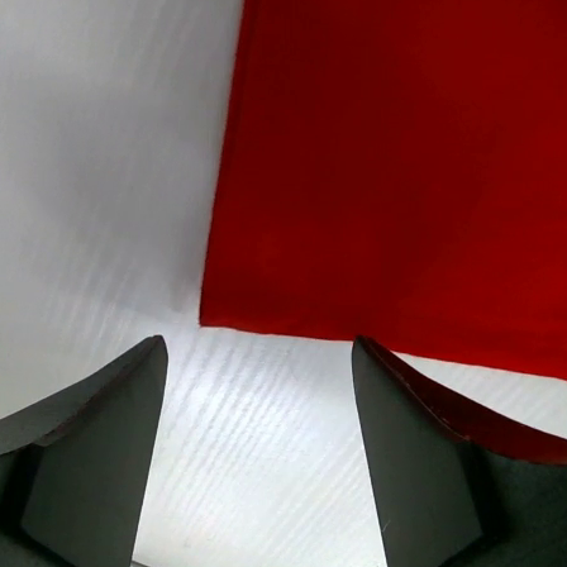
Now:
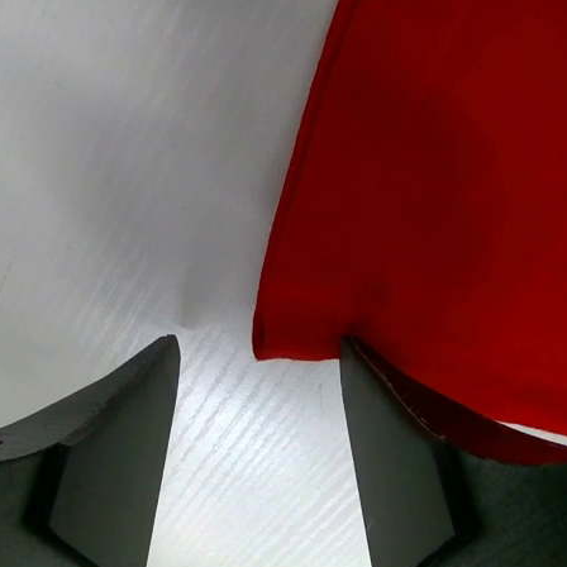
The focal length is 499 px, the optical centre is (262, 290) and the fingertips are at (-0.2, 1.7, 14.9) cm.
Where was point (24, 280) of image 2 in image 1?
out of view
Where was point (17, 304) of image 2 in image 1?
out of view
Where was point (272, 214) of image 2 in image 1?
[215, 182]
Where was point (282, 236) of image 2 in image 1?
[226, 205]
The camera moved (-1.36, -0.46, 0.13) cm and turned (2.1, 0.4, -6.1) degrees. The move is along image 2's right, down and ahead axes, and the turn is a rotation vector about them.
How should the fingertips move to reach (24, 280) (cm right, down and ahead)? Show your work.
In image 1: out of view, so can't triangulate
Estimated depth ≈ 15.4 cm
Right of the camera = (x − centre x) × depth ÷ focal length = (24 − 262) × 15.4 ÷ 499 = -7.3 cm
Down from the camera = (y − centre y) × depth ÷ focal length = (280 − 290) × 15.4 ÷ 499 = -0.3 cm
Offset = (right, down, depth) − fingertips = (-7.3, -0.3, 15.4) − (-0.2, 1.7, 14.9) = (-7.1, -2.0, 0.5) cm
Would closing now pinch that exact spot? no
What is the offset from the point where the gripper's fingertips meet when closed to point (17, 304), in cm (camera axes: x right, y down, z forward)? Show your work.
In image 1: out of view, so can't triangulate
Estimated depth ≈ 15.8 cm
Right of the camera = (x − centre x) × depth ÷ focal length = (17 − 262) × 15.8 ÷ 499 = -7.8 cm
Down from the camera = (y − centre y) × depth ÷ focal length = (304 − 290) × 15.8 ÷ 499 = 0.4 cm
Offset = (right, down, depth) − fingertips = (-7.8, 0.4, 15.8) − (-0.2, 1.7, 14.9) = (-7.6, -1.3, 0.9) cm
Would closing now pinch that exact spot? no
